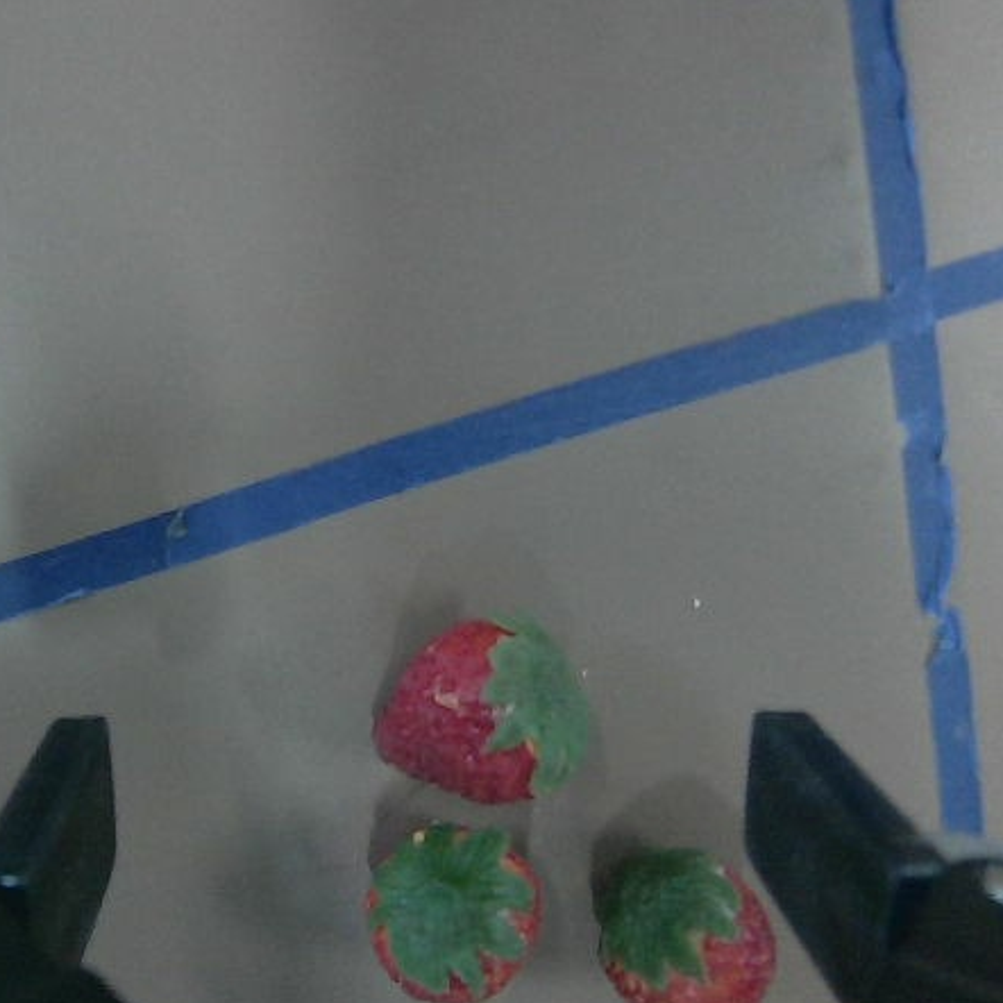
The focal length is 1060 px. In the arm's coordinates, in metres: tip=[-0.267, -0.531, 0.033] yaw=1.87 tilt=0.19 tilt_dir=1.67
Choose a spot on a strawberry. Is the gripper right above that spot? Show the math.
Strawberry: pixel (452, 904)
Where the gripper would land: (403, 695)
Error right in the picture ~ 0.007 m
Error up in the picture ~ -0.037 m
Picture right, in the arm's axes = (cos(yaw), sin(yaw)) = (cos(1.87), sin(1.87)) = (-0.295, 0.956)
Picture up, in the arm's axes = (-sin(yaw), cos(yaw)) = (-0.956, -0.295)
Move = error right * picture right + error up * picture up = 0.007 * (-0.295, 0.956) + (-0.037) * (-0.956, -0.295) = (0.033, 0.018) m
Goal = tip + move = (-0.267, -0.531) + (0.033, 0.018) = (-0.234, -0.513) m
Length of the move = sqrt(0.033**2 + 0.018**2) = 0.038 m
Lined up (within 0.02 m)? 0.038 >= 0.02, so no
